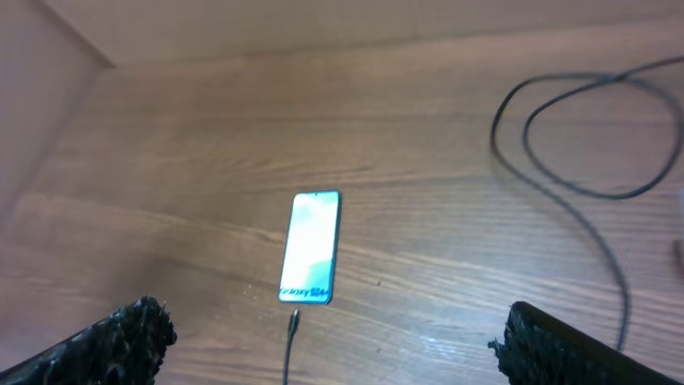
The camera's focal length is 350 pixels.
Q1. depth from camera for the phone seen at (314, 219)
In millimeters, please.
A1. 501 millimeters.

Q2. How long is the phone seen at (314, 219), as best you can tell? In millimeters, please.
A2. Best guess, 160 millimeters.

